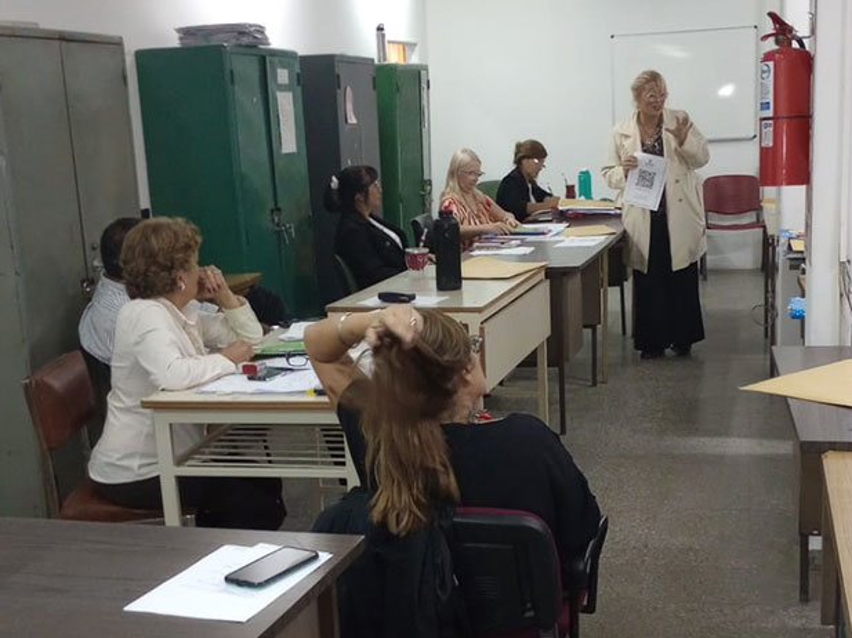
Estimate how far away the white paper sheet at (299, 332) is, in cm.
380.9
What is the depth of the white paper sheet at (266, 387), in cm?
310.4
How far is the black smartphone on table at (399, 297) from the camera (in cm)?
399.4
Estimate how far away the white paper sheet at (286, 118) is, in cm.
585.2
